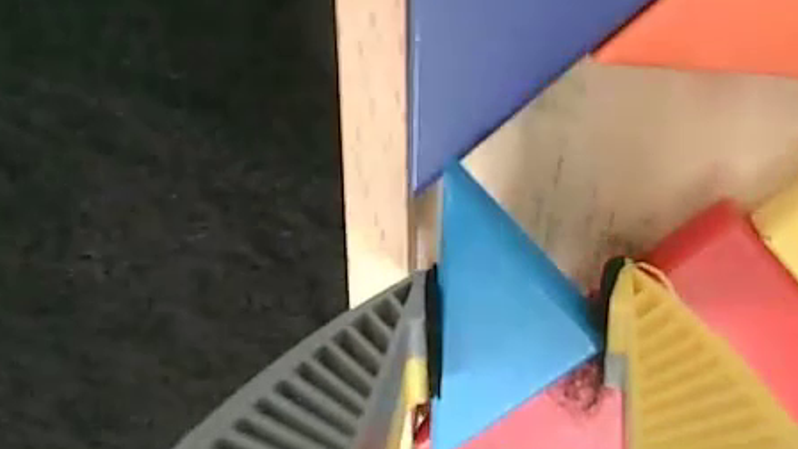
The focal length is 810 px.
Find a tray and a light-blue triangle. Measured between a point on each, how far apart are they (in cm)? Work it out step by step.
Tray: at (367, 24), depth ≈ 11.2 cm
Light-blue triangle: at (492, 353), depth ≈ 12.3 cm
Offset across the image ≈ 5.1 cm
Depth offset = 12.3 − 11.2 = 1.1 cm
Distance = √(offset across the image² + depth offset²) = √(5.1² + 1.1²) = 5.2 cm
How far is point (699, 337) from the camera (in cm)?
10.6
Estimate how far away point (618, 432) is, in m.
0.138
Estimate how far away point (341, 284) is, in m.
0.134
